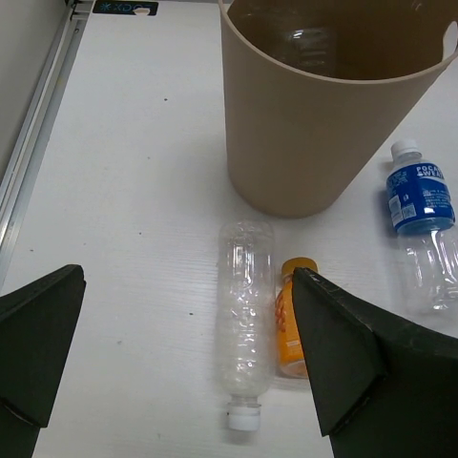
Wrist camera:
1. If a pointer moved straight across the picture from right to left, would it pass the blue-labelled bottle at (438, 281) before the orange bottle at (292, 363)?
yes
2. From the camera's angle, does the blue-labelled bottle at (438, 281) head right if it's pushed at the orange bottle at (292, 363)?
no
